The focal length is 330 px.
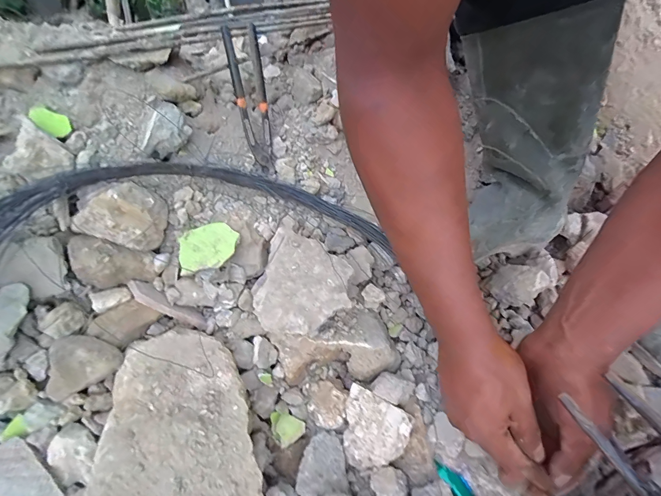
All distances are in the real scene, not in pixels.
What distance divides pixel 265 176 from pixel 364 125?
0.28m

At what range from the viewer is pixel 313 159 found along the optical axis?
20.53 inches

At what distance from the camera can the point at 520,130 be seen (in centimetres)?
39.1

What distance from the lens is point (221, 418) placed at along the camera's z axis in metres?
0.32

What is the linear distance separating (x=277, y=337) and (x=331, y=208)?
0.19 metres

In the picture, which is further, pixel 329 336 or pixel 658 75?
pixel 658 75

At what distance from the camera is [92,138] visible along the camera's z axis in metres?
0.42

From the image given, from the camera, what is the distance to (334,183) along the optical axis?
51.6 cm

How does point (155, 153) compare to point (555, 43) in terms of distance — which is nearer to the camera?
point (555, 43)

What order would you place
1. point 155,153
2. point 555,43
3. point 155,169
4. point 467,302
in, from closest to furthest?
point 467,302, point 555,43, point 155,169, point 155,153

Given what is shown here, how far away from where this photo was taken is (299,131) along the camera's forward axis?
1.757 feet

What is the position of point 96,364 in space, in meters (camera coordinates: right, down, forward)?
(-0.245, 0.122, 0.343)

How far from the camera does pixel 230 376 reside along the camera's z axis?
351 millimetres

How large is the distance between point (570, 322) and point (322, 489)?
0.30 metres

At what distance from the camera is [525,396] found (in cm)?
28.0

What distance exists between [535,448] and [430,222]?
219 millimetres

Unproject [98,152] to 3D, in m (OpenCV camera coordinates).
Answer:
(-0.294, -0.121, 0.414)

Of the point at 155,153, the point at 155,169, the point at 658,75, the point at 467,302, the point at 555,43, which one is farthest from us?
the point at 658,75

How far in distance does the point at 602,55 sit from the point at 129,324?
1.946ft

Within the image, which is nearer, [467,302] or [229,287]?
[467,302]

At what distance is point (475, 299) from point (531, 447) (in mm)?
137

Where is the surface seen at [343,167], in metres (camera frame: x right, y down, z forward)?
(0.021, -0.131, 0.527)

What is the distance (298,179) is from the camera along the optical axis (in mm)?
509
